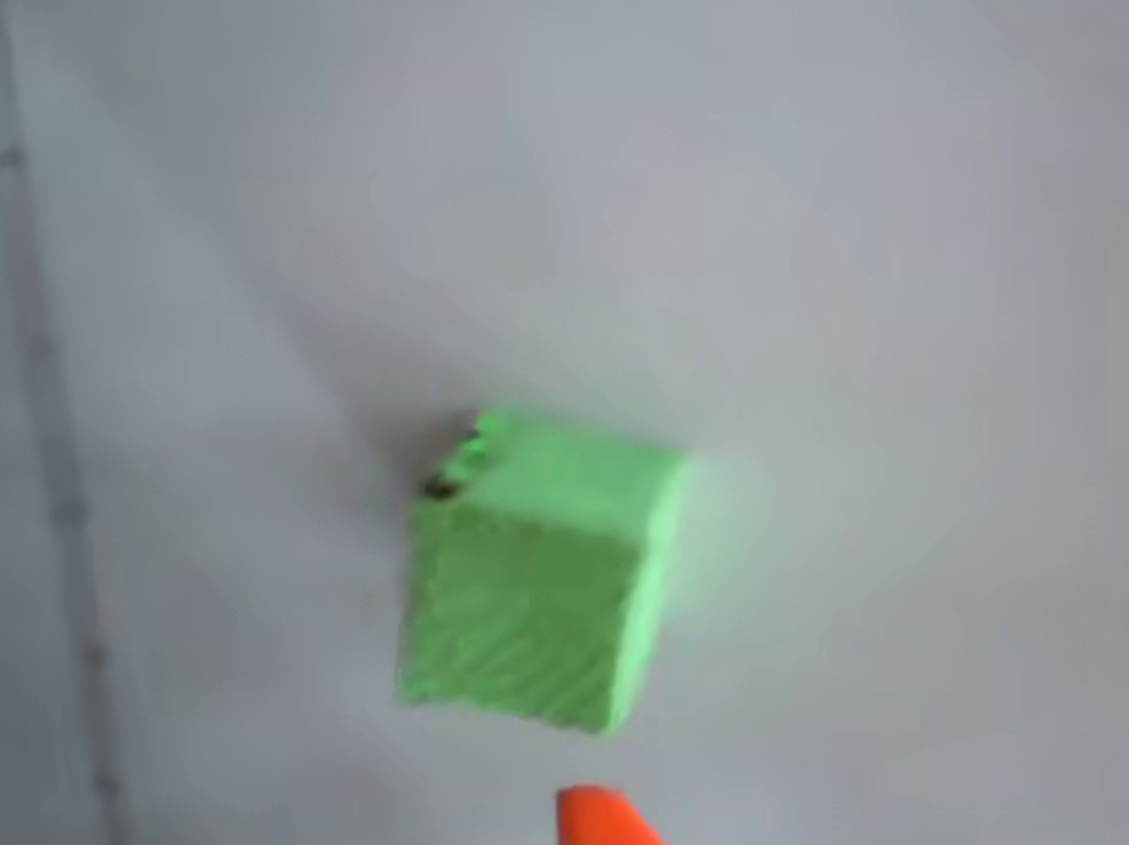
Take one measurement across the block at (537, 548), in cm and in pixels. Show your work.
Actual span ~ 4.1 cm
Edge pixels: (508, 715), (559, 422)
Span in pixels = sqrt((559 - 508)**2 + (715 - 422)**2) = 297 px
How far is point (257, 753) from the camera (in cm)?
19.2
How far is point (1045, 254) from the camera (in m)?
0.11
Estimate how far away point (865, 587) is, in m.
0.13
